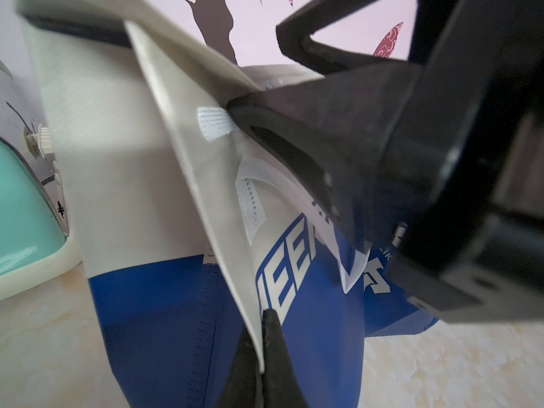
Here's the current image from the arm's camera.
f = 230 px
Of pixel <94, 52> and pixel <217, 390>, the one nearer the lens is pixel <94, 52>.
Relative to the camera, pixel <190, 18> sits at a depth of 33.4 cm.
The depth of pixel <328, 66> is 11.1 cm.
Measured from the camera, pixel <34, 283> is 23.0 cm away.
The range from the camera to pixel <56, 214> is 22.6 cm.
